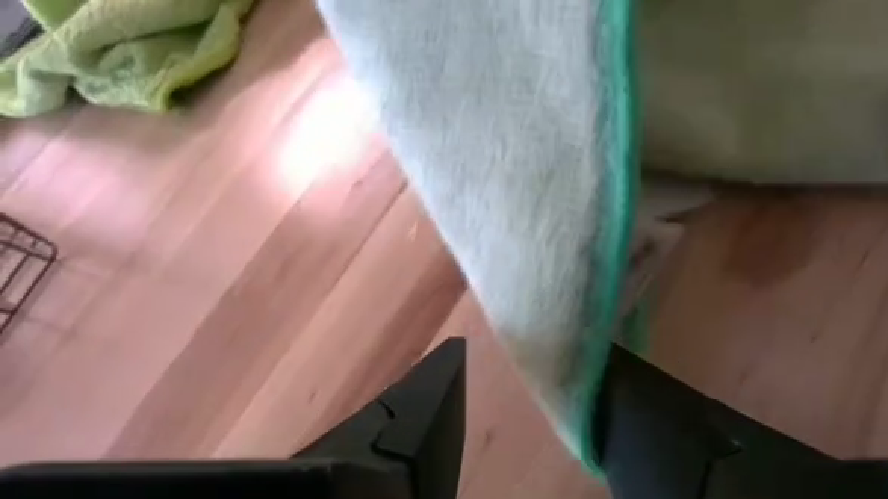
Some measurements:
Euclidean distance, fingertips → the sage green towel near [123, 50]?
10.9 inches

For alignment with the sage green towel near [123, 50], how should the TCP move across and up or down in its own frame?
left: 7.8 inches; up: 3.1 inches

